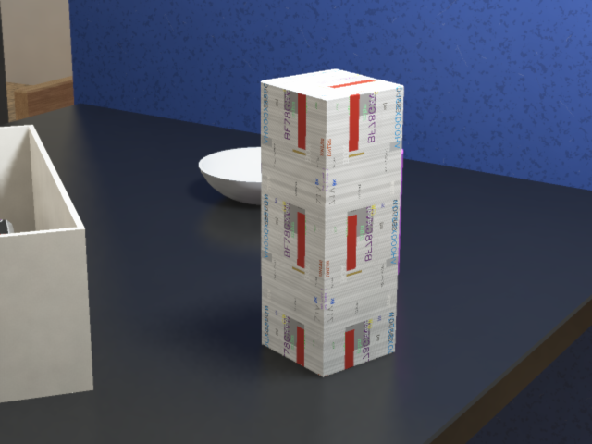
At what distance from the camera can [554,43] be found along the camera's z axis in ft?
4.248

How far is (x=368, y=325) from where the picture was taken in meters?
0.892

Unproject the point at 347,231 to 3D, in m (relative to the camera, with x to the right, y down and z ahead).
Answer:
(0.036, 0.007, 0.854)

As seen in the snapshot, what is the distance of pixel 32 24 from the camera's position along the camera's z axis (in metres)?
4.706

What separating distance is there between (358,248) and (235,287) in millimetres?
206

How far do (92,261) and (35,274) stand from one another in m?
0.285

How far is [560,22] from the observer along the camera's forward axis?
1285mm

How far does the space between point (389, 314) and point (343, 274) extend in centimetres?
6.3

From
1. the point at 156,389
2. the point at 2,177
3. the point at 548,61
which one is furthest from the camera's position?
the point at 548,61

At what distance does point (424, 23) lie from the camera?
1373 mm

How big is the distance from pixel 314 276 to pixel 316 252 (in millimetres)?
19

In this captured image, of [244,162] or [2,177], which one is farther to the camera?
[244,162]

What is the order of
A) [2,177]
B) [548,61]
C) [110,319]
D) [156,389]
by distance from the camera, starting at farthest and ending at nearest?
[548,61] → [2,177] → [110,319] → [156,389]

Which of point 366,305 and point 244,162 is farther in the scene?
point 244,162

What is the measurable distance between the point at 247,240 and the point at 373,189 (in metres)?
0.316

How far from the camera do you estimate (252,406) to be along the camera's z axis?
2.735 feet

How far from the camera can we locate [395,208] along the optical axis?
87.9cm

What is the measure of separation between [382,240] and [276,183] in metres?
0.087

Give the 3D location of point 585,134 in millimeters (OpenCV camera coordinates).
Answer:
(310, -94, 1303)

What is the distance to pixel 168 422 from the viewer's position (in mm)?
812

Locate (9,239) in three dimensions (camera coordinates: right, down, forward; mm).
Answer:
(-189, 11, 804)

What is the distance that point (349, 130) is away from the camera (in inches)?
32.71

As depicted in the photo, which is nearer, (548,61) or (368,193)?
(368,193)
